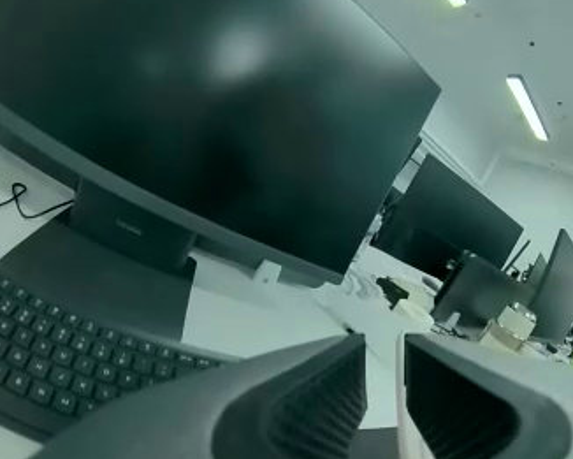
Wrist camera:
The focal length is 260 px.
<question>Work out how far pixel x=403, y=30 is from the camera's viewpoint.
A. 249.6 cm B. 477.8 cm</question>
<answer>A. 249.6 cm</answer>
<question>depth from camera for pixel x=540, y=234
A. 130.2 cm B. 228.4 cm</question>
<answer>B. 228.4 cm</answer>
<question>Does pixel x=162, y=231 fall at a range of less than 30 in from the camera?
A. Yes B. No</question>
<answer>A. Yes</answer>
